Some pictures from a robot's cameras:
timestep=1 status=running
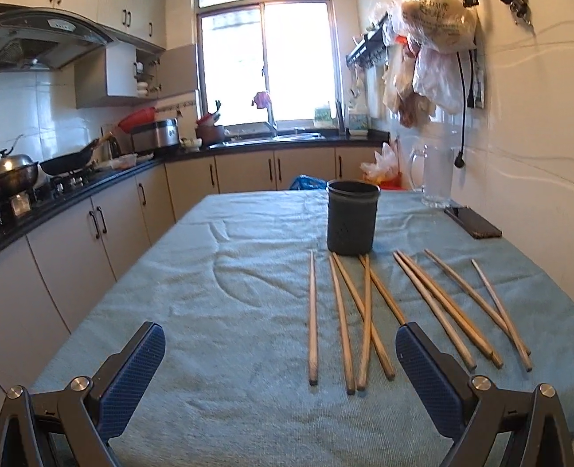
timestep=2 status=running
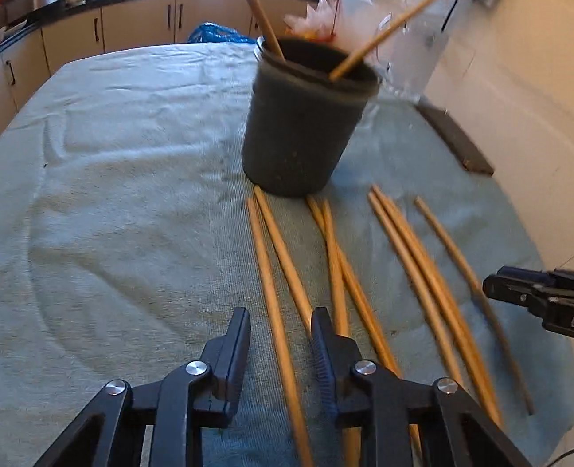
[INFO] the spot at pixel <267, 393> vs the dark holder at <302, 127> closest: The spot at pixel <267, 393>.
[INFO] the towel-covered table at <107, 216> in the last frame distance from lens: 0.161 meters.
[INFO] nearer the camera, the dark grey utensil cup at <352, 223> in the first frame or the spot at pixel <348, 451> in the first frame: The spot at pixel <348, 451> in the first frame.
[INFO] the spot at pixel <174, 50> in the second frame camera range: 0.356 meters.
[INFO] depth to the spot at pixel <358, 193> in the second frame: 0.227 meters.
